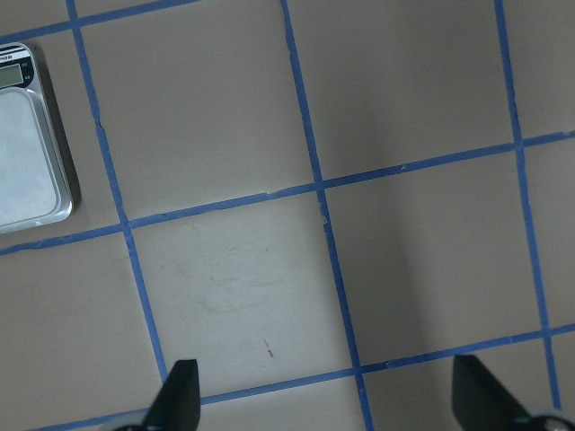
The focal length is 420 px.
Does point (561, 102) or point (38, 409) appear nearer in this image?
point (561, 102)

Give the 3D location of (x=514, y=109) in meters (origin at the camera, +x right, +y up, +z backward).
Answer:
(0.265, 0.127, -0.492)

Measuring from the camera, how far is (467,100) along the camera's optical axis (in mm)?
491

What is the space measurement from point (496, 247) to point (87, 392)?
0.546 meters

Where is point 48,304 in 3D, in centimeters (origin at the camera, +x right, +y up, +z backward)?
(-30.2, -11.0, -52.0)

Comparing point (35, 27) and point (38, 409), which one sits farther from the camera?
point (38, 409)

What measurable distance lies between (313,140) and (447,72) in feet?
0.577

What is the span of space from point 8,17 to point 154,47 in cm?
17.2

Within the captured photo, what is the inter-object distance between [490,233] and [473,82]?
0.181 meters

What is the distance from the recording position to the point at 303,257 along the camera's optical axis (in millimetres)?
513

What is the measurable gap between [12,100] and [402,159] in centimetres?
44.5

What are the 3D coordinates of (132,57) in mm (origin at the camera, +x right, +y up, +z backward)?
(-184, 187, -486)

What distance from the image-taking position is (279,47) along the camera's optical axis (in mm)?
485

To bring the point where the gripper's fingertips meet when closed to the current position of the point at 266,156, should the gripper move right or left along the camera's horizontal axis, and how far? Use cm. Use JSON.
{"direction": "left", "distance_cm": 4.1}

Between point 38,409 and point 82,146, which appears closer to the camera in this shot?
point 82,146

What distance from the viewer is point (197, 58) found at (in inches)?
19.16

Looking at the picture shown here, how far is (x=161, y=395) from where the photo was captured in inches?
4.77

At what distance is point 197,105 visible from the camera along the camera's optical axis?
49.2 cm

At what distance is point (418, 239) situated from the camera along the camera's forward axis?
509mm

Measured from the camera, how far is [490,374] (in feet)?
0.423

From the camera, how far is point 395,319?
52.1 cm

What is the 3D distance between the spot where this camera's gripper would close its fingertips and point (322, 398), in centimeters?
41.3

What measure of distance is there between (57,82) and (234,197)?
0.247 metres

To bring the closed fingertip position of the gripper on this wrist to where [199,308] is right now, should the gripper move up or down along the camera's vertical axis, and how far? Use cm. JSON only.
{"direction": "down", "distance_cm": 5.7}

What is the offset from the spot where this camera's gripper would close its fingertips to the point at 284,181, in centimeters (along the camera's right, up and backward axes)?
(-1.9, 10.0, -34.2)
